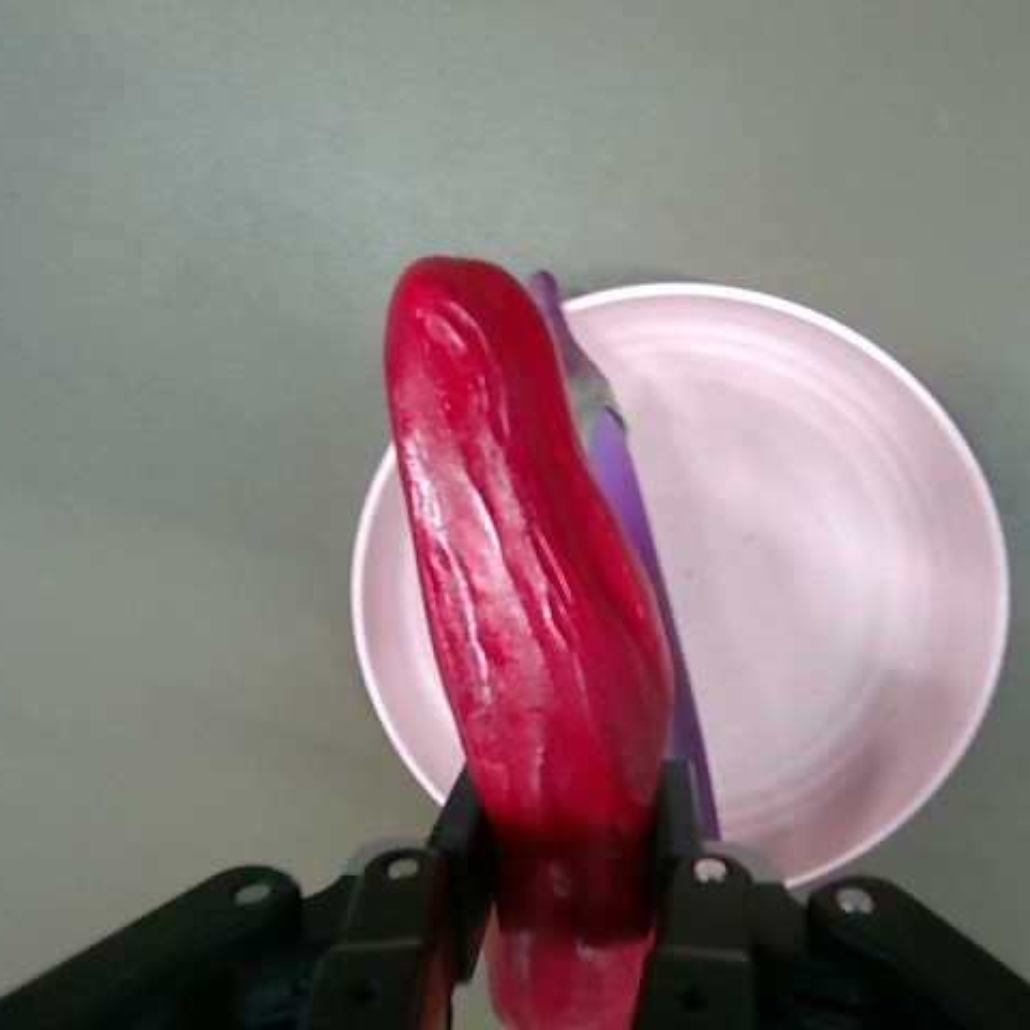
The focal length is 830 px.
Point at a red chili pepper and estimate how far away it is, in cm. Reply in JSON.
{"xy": [548, 638], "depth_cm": 12.2}
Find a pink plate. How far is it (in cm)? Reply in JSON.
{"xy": [829, 537], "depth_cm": 26.1}
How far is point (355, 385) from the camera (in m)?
0.267
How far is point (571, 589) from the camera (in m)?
0.122
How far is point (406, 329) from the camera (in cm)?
11.8
